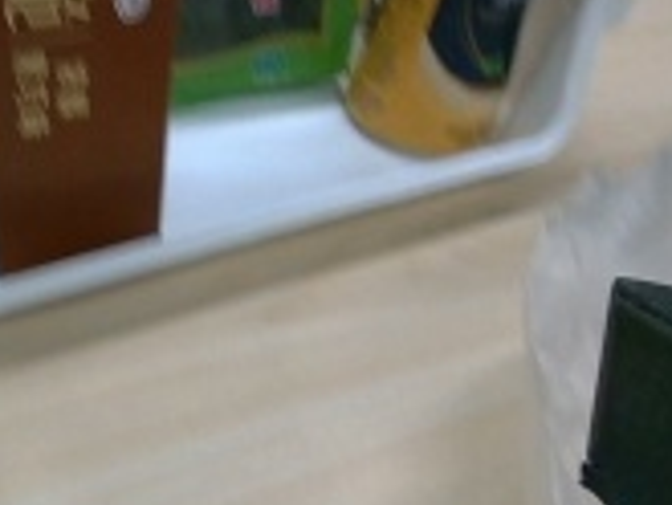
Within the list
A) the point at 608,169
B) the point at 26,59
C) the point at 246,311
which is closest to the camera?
the point at 26,59

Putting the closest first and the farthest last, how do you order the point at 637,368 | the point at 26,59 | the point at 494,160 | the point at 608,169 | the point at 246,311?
1. the point at 637,368
2. the point at 26,59
3. the point at 246,311
4. the point at 494,160
5. the point at 608,169

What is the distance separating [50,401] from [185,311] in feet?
0.175

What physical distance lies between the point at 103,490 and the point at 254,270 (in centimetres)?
9.5

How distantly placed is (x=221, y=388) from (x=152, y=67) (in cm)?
9.4

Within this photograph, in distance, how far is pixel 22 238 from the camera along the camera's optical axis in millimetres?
248

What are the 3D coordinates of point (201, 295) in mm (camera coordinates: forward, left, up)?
(281, 44, -14)

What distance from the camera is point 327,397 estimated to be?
0.264 metres

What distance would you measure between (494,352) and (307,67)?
135mm

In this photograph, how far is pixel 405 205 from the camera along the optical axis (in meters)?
0.335

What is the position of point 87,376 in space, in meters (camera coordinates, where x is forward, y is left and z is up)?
(0.249, 0.072, -0.036)

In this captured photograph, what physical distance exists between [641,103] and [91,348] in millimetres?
282

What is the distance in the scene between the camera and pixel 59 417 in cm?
23.7

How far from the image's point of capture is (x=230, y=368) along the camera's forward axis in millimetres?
263

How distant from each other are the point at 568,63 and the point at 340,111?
0.289ft

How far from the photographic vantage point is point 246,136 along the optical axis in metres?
0.342

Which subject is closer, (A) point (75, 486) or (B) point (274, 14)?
(A) point (75, 486)

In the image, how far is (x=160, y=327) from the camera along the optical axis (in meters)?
0.268

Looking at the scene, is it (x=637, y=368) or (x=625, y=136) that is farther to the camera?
(x=625, y=136)

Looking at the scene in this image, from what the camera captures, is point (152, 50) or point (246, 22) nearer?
point (152, 50)

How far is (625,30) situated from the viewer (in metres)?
0.474

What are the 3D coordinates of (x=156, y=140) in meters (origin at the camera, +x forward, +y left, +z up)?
(0.250, 0.052, 0.032)

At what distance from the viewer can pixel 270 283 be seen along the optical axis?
0.292 metres
